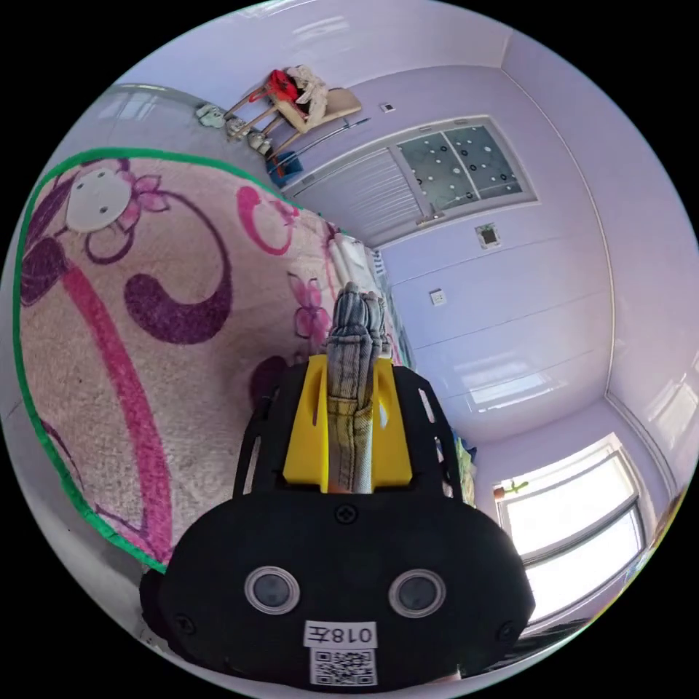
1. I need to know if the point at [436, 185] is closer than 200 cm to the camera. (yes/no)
Yes
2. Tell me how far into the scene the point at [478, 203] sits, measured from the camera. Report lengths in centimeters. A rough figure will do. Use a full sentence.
From the viewpoint of this photo, the point at [478, 203] is 112 cm away.
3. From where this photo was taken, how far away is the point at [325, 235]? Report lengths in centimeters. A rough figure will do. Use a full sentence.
The distance between the lens and the point at [325, 235] is 45 cm.
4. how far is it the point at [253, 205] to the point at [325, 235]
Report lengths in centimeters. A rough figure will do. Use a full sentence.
Measured in 3D, the distance from the point at [253, 205] to the point at [325, 235] is 26 cm.
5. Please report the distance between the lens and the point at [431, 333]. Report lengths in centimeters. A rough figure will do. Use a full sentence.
The z-distance from the camera to the point at [431, 333] is 161 cm.
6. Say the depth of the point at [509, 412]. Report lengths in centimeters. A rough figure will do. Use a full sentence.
The point at [509, 412] lies at roughly 166 cm from the camera.
